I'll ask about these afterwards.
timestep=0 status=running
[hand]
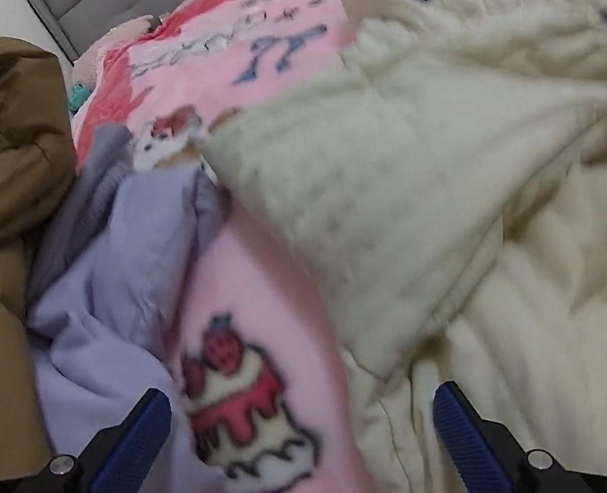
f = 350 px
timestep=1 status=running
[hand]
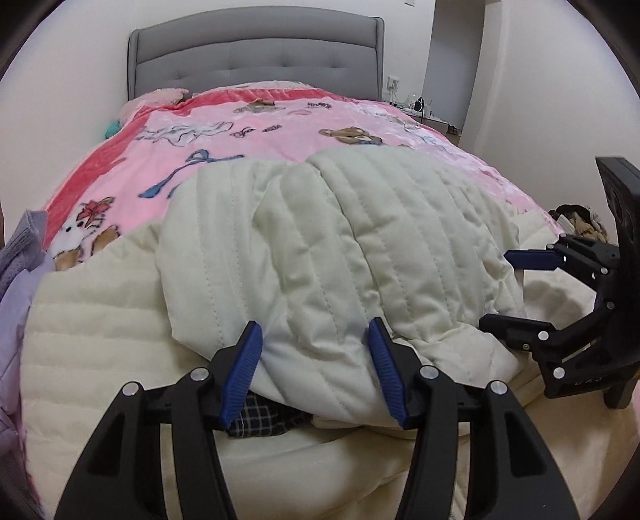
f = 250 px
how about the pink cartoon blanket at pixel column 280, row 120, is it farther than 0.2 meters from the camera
yes

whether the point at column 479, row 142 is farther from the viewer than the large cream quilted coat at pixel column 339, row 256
yes

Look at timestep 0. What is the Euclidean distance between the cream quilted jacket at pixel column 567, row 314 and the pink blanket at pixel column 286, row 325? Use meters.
approximately 0.145 meters

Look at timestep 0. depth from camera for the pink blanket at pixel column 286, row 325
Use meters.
approximately 0.194 meters

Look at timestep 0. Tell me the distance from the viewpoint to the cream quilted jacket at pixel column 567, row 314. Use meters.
approximately 0.112 meters

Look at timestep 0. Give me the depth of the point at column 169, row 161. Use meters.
approximately 0.349 meters

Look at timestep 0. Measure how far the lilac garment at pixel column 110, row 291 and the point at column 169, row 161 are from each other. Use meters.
approximately 0.193 meters

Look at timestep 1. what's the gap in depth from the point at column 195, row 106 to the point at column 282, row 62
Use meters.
approximately 0.230 meters

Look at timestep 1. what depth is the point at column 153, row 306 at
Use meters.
approximately 0.116 meters

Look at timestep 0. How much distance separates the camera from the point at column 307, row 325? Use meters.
approximately 0.191 meters

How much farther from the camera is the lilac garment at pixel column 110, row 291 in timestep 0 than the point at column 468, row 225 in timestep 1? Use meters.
0.060 meters

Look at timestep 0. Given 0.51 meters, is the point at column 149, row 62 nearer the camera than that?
no

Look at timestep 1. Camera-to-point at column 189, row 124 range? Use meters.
approximately 0.578 meters

